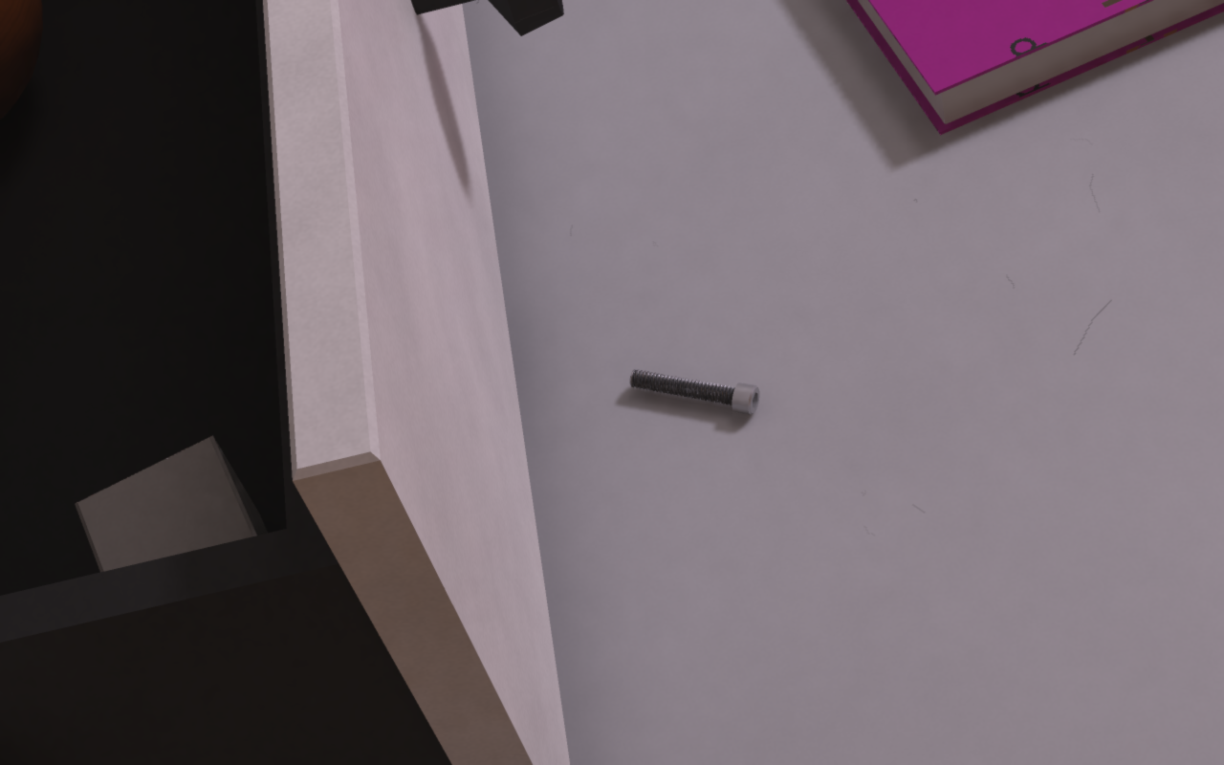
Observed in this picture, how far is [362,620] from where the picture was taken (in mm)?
328

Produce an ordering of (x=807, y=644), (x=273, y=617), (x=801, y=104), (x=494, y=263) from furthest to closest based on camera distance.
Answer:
(x=801, y=104) → (x=494, y=263) → (x=807, y=644) → (x=273, y=617)

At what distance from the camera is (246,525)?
0.418 meters

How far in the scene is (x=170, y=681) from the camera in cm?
33.4

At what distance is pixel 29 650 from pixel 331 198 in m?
0.078

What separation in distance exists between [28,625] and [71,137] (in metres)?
0.236

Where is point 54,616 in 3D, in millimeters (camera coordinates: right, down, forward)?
(-79, 33, 321)

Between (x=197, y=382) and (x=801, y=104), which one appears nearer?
(x=197, y=382)

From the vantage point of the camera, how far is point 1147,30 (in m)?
0.503

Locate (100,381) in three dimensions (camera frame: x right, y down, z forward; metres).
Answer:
(-0.110, 0.000, 0.485)

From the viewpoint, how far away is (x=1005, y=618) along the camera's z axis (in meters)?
0.426

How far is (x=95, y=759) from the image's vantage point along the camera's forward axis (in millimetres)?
349

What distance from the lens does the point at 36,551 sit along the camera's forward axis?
0.461 m

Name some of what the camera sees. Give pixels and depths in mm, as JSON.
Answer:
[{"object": "bolt", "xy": [699, 390], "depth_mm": 467}]

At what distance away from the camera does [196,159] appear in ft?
1.706

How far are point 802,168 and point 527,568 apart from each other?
13.4cm

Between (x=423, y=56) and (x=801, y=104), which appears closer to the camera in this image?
(x=423, y=56)

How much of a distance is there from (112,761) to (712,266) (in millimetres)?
193
